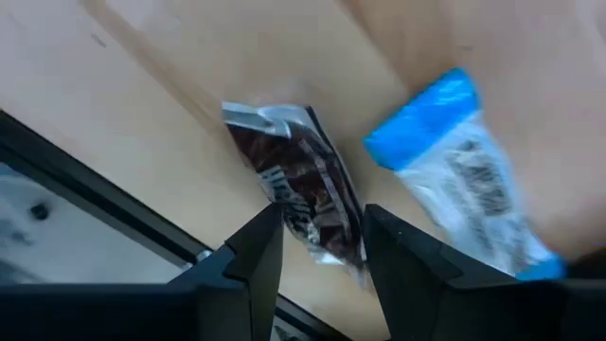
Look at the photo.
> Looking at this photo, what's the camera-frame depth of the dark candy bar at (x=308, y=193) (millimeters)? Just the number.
101
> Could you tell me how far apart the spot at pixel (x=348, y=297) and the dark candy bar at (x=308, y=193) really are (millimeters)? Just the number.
70
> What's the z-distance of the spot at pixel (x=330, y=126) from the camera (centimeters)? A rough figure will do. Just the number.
9
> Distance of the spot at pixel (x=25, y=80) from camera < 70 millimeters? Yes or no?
no
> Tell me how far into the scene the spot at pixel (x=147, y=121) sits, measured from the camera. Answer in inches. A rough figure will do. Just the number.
4
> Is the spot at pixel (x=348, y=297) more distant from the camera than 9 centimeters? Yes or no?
yes
